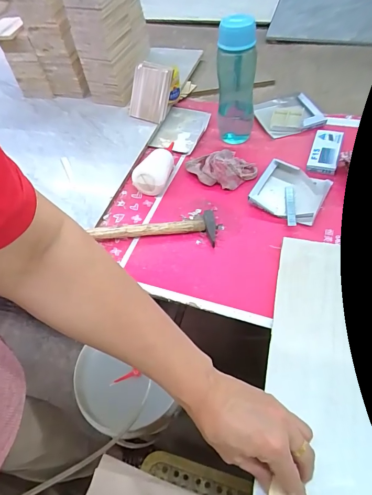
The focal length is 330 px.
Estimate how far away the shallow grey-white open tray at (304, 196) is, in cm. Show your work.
Edges: (257, 180), (321, 206)
True span ≈ 12.8 cm
Span in pixels = √((321 − 257)² + (206 − 180)²) = 69 px
Depth = focal length × true span ÷ span in pixels = 330 × 12.8 ÷ 69 = 61.2 cm
